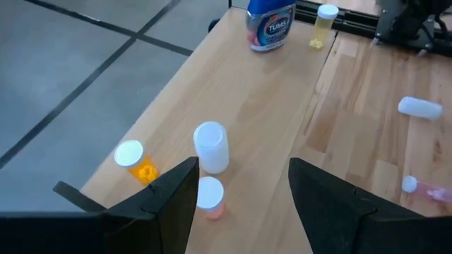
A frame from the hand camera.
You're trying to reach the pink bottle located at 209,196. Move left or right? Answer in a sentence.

To line up with the pink bottle located at 209,196, the gripper must shift left.

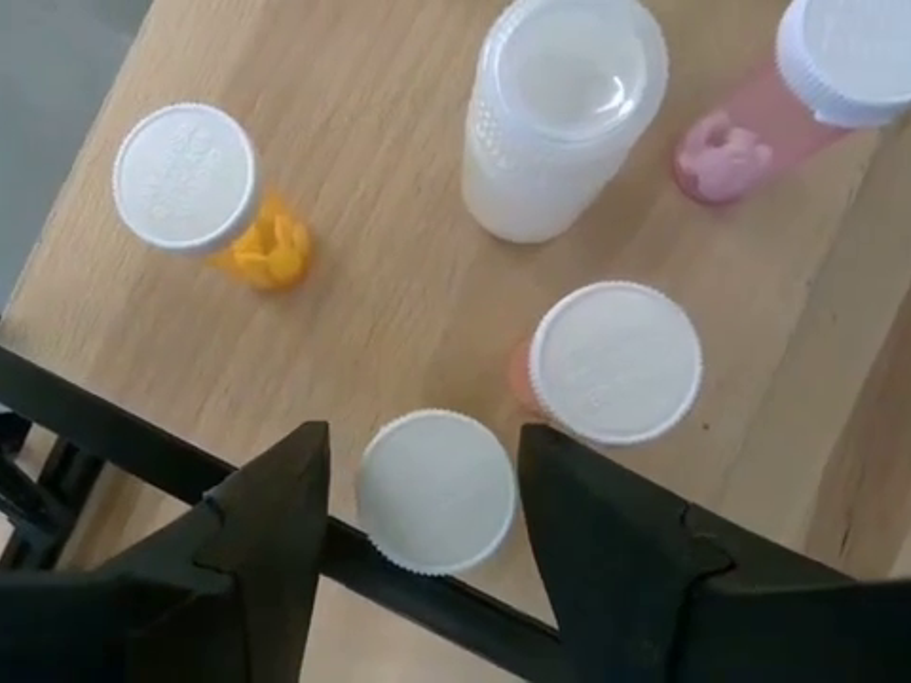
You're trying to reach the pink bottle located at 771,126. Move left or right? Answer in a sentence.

To line up with the pink bottle located at 771,126, the gripper must shift right.

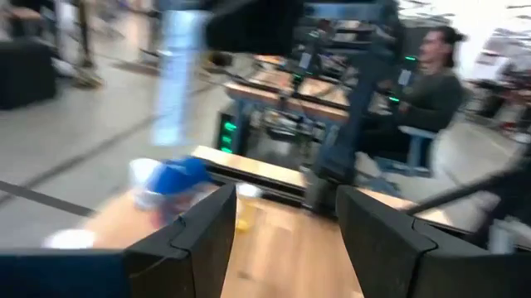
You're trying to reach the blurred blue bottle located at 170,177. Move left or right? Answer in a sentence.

To line up with the blurred blue bottle located at 170,177, the gripper must shift left.

